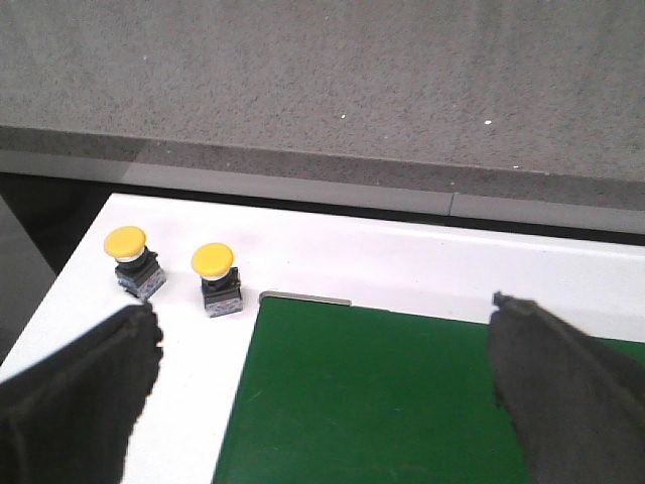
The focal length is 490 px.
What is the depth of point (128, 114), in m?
0.570
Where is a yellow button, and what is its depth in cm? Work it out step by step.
Location: (214, 257)
Edge pixels: (191, 260), (233, 260)
Span in the image = 233 - 191 = 42 px
Actual span: about 3.7 cm
Depth = focal length * actual span / span in the image = 490 * 3.7 / 42 = 43.2 cm
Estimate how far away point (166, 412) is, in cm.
42.6
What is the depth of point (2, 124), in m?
0.563
